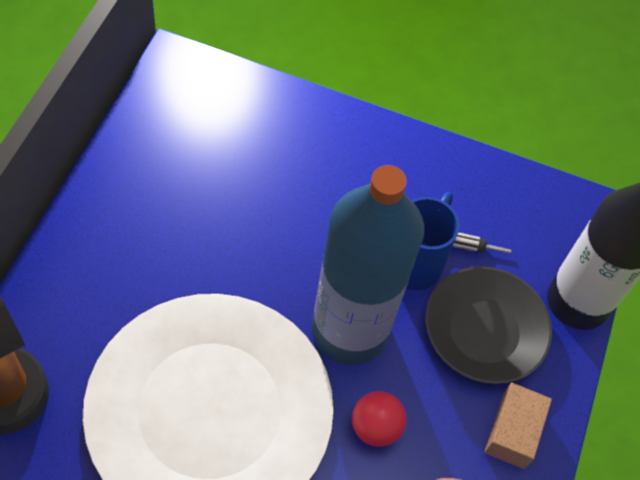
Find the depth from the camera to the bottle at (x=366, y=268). Roughly 88.7 centimeters.
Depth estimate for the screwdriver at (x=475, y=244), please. Around 115.6 centimeters.
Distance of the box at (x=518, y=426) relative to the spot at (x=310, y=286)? About 28.1 centimeters.
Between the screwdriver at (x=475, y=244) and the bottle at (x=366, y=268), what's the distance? My estimate is 30.4 centimeters.
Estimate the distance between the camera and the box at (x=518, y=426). I'd say 102.5 centimeters.
